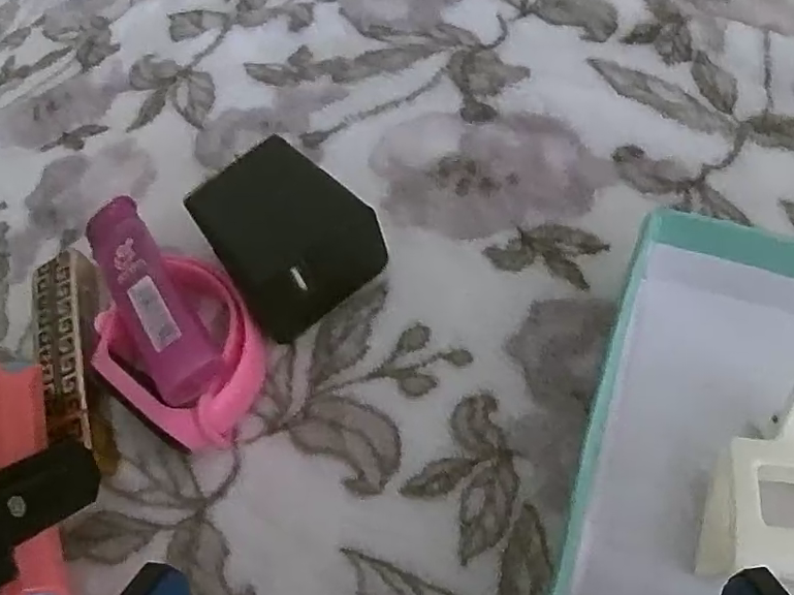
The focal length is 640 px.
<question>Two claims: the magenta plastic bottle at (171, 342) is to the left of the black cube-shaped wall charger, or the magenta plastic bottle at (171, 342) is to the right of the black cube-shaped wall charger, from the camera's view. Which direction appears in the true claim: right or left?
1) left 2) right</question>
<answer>1</answer>
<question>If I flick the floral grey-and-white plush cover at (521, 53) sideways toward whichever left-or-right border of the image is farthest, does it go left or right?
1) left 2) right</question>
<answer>1</answer>
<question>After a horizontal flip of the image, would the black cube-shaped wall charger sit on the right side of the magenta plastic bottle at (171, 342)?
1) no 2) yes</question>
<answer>1</answer>
